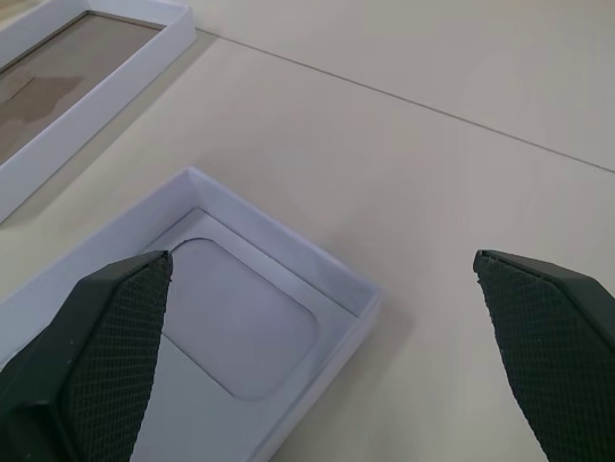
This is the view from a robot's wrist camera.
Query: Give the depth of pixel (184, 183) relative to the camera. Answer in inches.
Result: 7.7 inches
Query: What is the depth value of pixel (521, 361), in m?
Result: 0.085 meters
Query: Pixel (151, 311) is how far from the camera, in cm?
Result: 8.6 centimeters
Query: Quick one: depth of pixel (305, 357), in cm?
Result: 15.5 centimeters
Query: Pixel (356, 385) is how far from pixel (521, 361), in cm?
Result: 7.3 centimeters
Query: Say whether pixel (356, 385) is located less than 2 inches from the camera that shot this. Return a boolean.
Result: false
